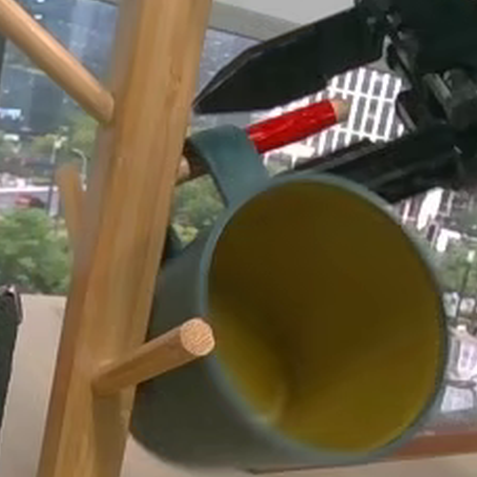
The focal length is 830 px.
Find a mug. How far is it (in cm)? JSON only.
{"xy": [286, 404], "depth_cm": 27.6}
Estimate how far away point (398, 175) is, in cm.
28.3
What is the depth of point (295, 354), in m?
0.28
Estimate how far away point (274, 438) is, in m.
0.22
